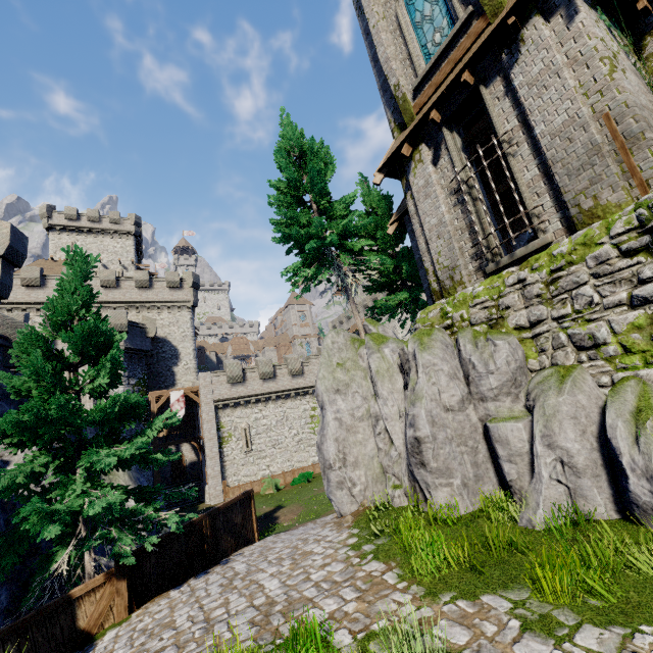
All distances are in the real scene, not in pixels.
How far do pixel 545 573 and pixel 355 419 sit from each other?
21.8ft

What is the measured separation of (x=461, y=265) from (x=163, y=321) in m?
33.3

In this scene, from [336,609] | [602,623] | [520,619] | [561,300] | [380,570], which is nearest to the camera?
[602,623]

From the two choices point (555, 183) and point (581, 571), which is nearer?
point (581, 571)

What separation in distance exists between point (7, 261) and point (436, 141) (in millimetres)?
20330

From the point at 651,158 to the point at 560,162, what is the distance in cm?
153

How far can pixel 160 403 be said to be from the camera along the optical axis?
1095 inches

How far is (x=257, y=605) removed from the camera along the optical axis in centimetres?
530

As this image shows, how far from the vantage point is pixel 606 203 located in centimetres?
662

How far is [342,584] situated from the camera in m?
5.19

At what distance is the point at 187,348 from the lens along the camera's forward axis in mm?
35375

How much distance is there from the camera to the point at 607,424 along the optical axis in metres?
5.21

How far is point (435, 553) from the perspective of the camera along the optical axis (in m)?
4.90

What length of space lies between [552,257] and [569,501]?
4992 mm

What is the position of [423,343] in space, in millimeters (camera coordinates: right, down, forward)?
(2590, 448, 8680)

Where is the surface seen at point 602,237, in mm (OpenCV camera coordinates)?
(5475, -1771, 6477)

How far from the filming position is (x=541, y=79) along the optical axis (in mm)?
7578

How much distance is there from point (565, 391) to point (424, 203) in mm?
7197

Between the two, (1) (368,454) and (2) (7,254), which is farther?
(2) (7,254)

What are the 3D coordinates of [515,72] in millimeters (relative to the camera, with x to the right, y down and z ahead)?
(4678, -6267, 8070)

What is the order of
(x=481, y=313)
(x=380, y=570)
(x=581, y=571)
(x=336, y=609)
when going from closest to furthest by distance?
(x=581, y=571)
(x=336, y=609)
(x=380, y=570)
(x=481, y=313)

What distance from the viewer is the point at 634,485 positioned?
4.64 metres
